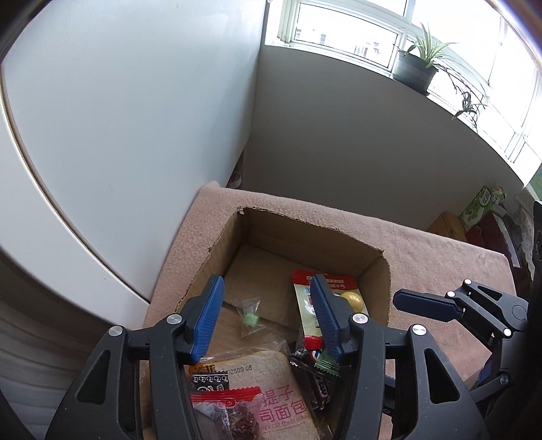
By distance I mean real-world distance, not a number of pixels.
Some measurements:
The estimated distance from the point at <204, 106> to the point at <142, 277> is 9 in.
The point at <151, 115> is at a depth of 6 in.
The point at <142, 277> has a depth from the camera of 7 in.
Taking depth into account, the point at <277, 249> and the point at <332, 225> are 4 in apart.
